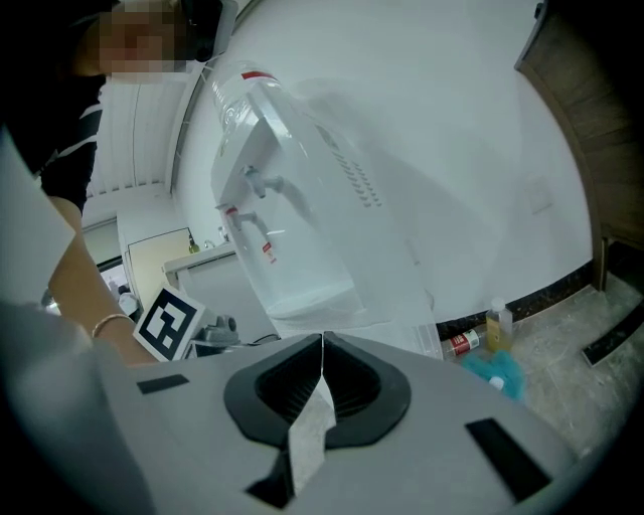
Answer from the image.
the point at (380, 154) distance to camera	0.396 meters
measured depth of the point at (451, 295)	0.381 meters
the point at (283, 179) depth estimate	0.234 meters
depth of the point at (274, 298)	0.343 meters
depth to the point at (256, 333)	0.722 meters
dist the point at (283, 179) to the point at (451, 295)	0.544 meters
